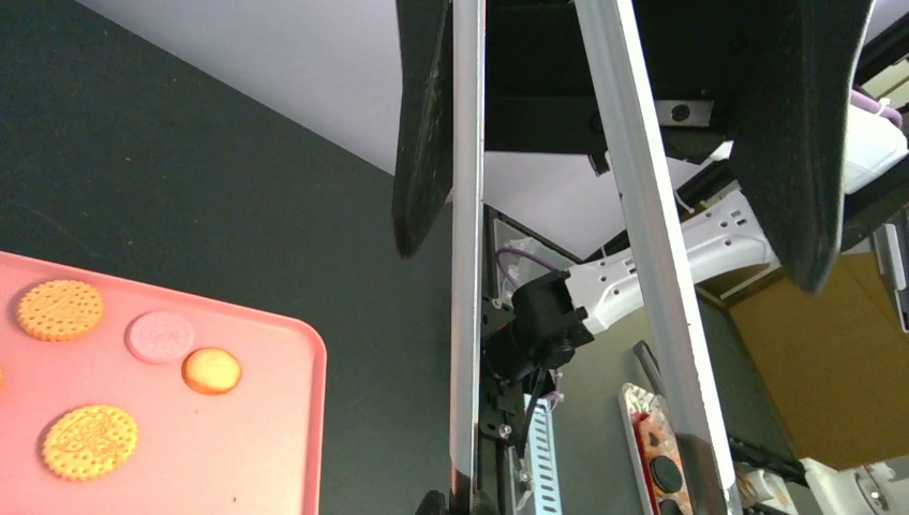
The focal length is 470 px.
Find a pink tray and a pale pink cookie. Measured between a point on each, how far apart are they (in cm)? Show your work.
Pink tray: at (225, 458), depth ≈ 34.3 cm
Pale pink cookie: at (162, 335), depth ≈ 36.1 cm
Difference across the image ≈ 10.6 cm
Depth difference = 36.1 - 34.3 = 1.8 cm
Distance = √(difference across the image² + depth difference²) = √(10.6² + 1.8²) = 10.8 cm
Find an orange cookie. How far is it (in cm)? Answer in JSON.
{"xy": [61, 306], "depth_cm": 32.8}
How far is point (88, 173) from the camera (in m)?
0.408
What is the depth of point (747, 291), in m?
3.604
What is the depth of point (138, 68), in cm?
51.2
